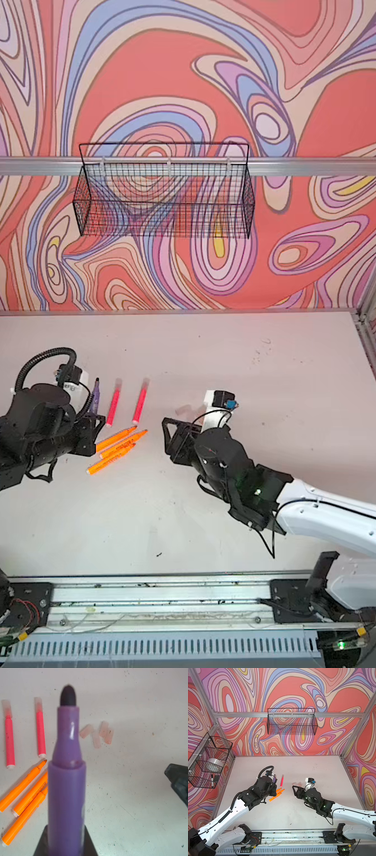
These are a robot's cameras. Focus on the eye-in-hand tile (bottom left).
Prompt: How far does the camera sit from the surface at (103, 791)?
(A) 195 mm
(B) 347 mm
Response: B

Prompt: Report the depth value at the surface at (149, 801).
(A) 249 mm
(B) 391 mm
Response: B

Prompt: How long would a straight line from the surface at (139, 792) to the surface at (149, 801) be?
(A) 29 mm
(B) 9 mm
(C) 16 mm
(D) 54 mm
Response: A

Prompt: Tell me by how much the surface at (148, 677) is farther from the camera than the surface at (114, 838).
(A) 98 mm
(B) 192 mm
Response: B

Prompt: Tell me the distance from the viewpoint to the surface at (139, 792).
(A) 807 mm
(B) 387 mm
Response: B

Prompt: How far back from the lens is the surface at (111, 782)?
(A) 362 mm
(B) 774 mm
Response: A

Prompt: Looking at this photo, what's the depth of the surface at (93, 701)?
(A) 588 mm
(B) 404 mm
Response: B

